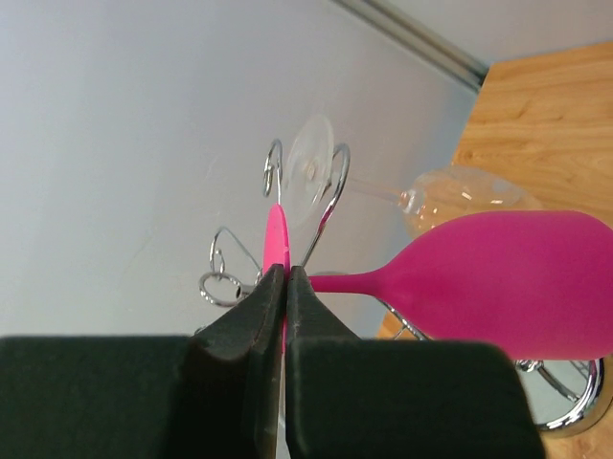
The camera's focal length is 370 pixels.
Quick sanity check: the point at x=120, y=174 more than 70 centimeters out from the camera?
no
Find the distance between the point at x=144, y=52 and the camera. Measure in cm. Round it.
47
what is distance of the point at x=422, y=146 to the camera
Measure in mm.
637
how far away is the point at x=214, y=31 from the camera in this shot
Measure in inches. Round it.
19
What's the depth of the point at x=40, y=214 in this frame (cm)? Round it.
47
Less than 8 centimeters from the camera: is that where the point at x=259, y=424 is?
yes
